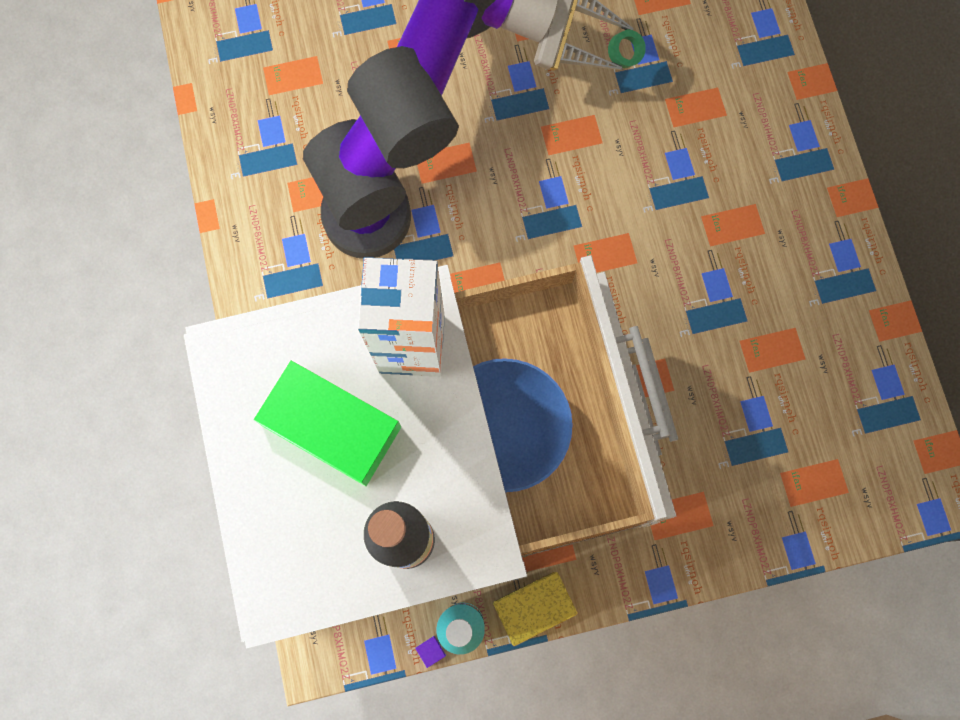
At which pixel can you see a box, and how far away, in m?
(328, 422), 1.021 m

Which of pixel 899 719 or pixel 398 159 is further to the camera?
pixel 899 719

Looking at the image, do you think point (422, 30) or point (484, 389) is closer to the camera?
point (484, 389)

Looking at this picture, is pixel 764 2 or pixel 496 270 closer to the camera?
pixel 496 270

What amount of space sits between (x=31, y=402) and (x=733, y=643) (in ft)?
5.184

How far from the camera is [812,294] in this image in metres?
1.449

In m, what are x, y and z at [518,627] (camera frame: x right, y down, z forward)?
(0.052, 0.358, 1.303)

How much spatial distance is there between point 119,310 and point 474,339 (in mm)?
1278

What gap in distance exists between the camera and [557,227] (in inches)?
58.00

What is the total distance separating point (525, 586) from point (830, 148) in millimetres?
815

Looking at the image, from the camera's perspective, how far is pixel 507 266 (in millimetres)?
1460

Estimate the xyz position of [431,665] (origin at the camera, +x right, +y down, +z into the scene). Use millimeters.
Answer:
(-66, 418, 1331)

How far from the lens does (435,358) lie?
986mm

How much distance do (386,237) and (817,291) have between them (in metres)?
0.646

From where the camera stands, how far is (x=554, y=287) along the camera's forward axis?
1179mm

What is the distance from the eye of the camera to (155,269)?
218.3 centimetres

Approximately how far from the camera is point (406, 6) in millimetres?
1557

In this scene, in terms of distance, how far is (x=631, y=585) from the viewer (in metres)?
1.355
